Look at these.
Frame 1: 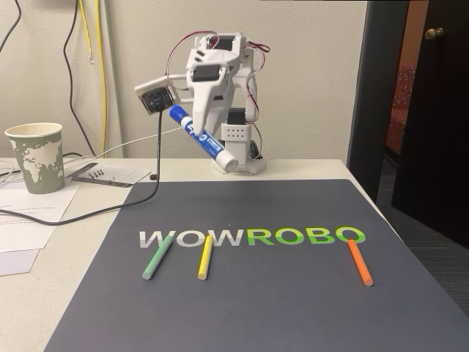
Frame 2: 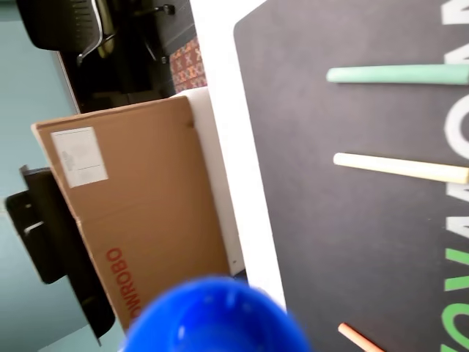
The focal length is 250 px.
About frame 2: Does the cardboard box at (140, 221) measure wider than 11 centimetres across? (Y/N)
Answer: Y
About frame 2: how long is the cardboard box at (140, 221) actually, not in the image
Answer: about 32.6 centimetres
